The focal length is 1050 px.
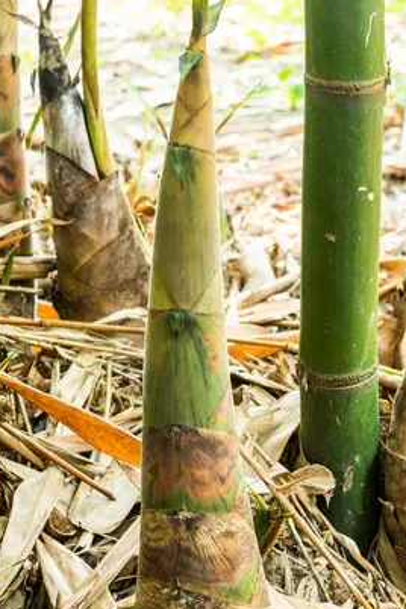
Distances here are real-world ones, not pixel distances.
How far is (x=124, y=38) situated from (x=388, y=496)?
2823 mm

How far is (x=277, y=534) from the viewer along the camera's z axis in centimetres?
93

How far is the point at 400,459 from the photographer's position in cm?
106

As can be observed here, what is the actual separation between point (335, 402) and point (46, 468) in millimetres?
301

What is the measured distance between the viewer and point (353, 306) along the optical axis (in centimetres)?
99

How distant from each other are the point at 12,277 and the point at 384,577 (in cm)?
54

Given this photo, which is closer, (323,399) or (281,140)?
(323,399)

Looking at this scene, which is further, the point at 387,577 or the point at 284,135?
the point at 284,135

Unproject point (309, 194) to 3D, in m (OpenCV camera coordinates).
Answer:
(0.10, -0.10, 0.97)

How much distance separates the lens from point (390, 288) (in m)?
1.34

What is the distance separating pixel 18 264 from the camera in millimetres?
1247

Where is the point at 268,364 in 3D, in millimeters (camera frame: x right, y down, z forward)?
(82, 75, 1304)

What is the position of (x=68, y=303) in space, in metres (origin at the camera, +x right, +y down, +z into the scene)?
(-0.16, 0.00, 1.23)

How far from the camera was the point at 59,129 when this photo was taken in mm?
1150

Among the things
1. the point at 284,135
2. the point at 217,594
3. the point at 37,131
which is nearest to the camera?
the point at 217,594

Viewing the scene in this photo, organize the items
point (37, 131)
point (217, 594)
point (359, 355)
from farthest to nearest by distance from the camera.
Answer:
point (37, 131)
point (359, 355)
point (217, 594)

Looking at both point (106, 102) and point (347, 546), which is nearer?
point (347, 546)

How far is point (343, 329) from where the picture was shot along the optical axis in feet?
3.27

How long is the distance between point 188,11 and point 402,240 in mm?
2140

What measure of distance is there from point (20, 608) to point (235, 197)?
4.68ft

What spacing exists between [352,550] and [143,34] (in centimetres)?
290

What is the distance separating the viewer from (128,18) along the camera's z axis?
387cm

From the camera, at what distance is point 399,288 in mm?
1281
